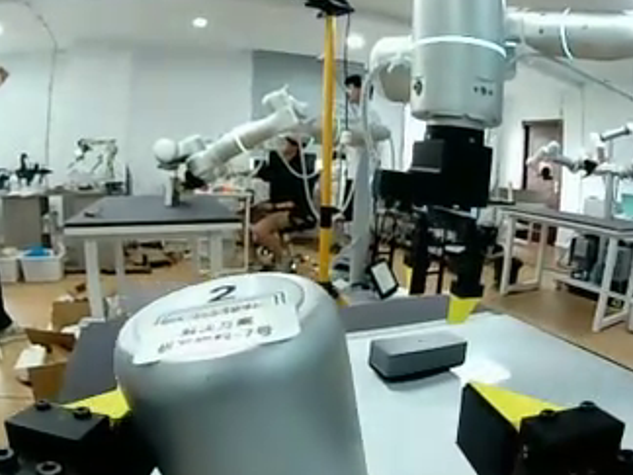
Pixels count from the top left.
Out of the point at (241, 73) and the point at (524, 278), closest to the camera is the point at (524, 278).
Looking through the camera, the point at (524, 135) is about 5.59 m away.
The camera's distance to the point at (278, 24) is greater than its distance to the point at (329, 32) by 2.61 m.
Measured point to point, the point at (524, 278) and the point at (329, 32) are 3.30 m apart.
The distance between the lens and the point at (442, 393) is 0.40 m.
